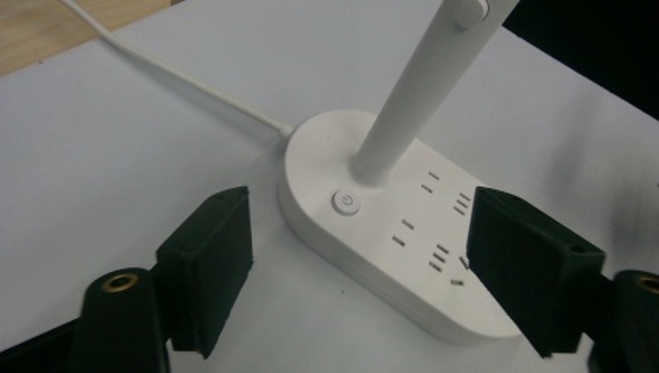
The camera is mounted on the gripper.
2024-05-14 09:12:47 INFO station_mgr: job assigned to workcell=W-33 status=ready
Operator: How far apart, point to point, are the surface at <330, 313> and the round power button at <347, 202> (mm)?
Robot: ~63 mm.
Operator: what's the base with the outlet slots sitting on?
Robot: a flat white surface
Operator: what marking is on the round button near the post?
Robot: a power symbol
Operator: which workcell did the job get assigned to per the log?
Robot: W-33
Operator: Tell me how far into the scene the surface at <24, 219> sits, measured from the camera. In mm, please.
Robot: ~174 mm.
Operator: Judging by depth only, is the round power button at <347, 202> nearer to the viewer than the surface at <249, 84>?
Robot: Yep.
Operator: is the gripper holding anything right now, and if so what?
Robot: nothing, the jaws are open
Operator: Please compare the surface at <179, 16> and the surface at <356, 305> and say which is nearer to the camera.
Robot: The surface at <356, 305>.
